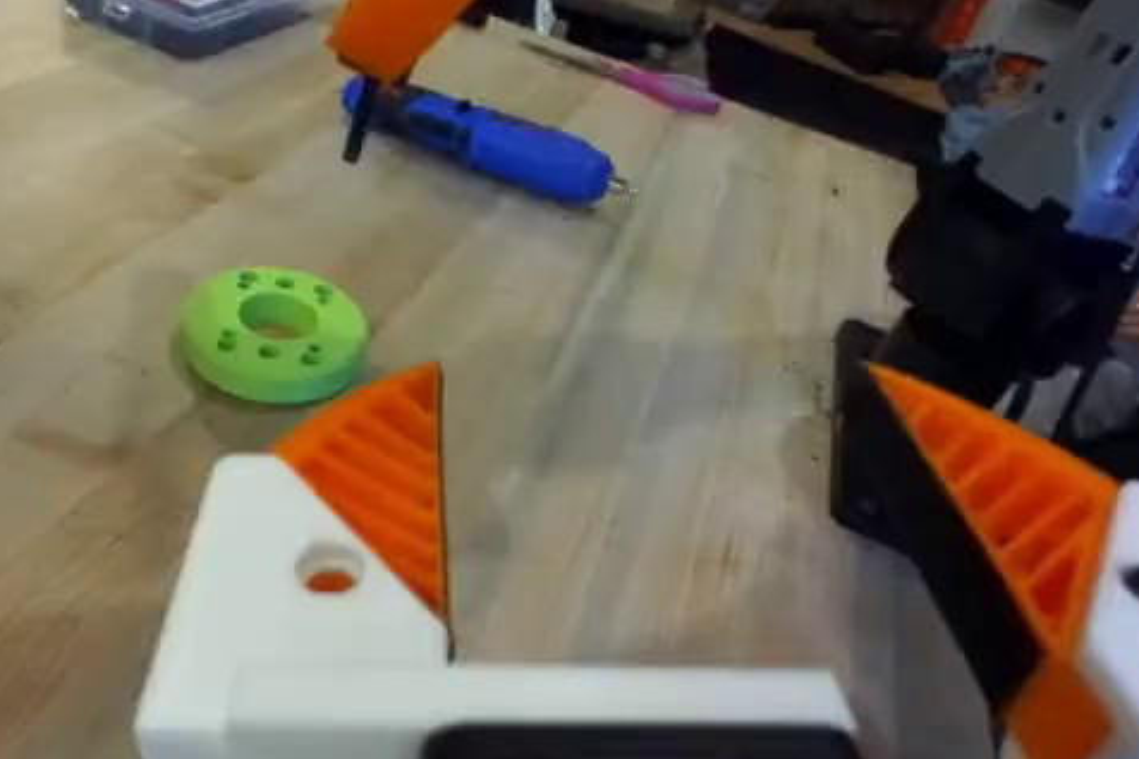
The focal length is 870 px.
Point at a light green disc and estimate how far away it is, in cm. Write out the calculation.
Position in the image: (273, 329)
Opposite edges: (179, 326), (365, 345)
Apparent size = sqrt((365 - 179)^2 + (345 - 326)^2) = 187 px
True size ≈ 8.7 cm
Distance from the camera = focal length * true size / apparent size = 870 * 8.7 / 187 = 40.5 cm
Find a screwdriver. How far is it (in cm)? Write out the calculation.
Position in the image: (539, 159)
Opposite edges: (492, 175), (510, 118)
Apparent size = sqrt((510 - 492)^2 + (175 - 118)^2) = 60 px
True size ≈ 4.2 cm
Distance from the camera = focal length * true size / apparent size = 870 * 4.2 / 60 = 60.9 cm
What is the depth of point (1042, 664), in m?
0.109
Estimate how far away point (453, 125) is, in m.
0.625
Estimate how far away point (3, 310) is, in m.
0.415
